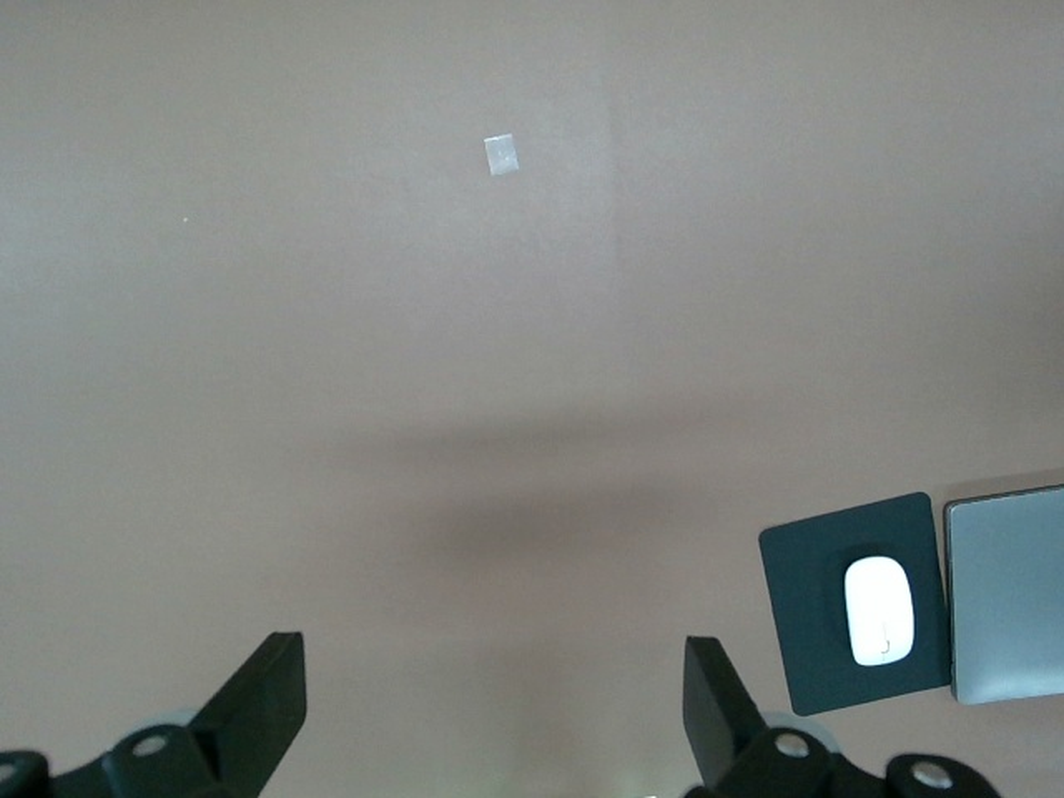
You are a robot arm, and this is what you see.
Q: width check, the mouse vs 10 cm: is it wider
Answer yes or no.
A: No
